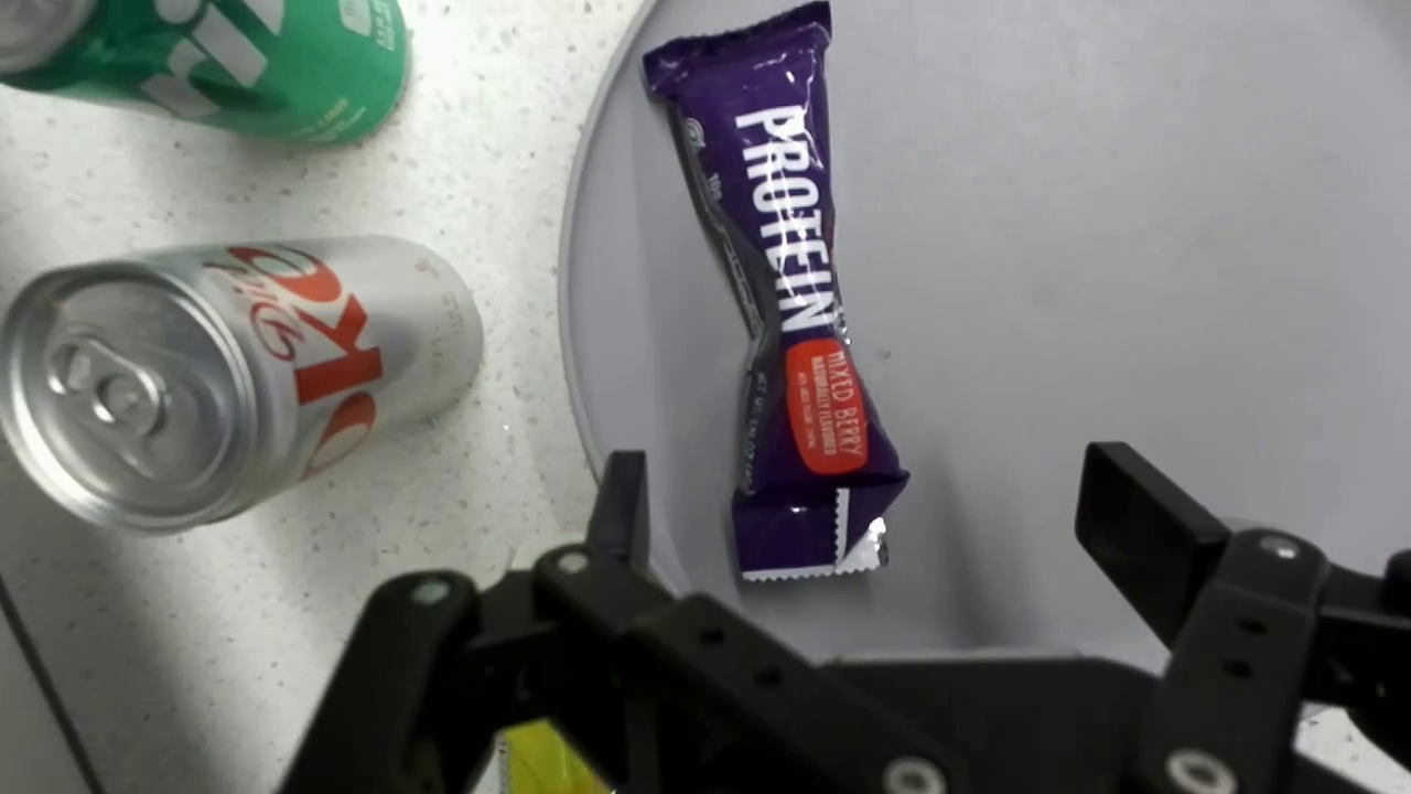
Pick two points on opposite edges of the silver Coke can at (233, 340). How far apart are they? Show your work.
Actual size ≈ 5.2 cm
Edges: (216, 245), (262, 501)
Size in pixels = sqrt((262 - 216)^2 + (501 - 245)^2) = 260 px
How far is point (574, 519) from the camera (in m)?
0.26
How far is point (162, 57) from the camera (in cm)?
15.6
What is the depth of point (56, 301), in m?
0.15
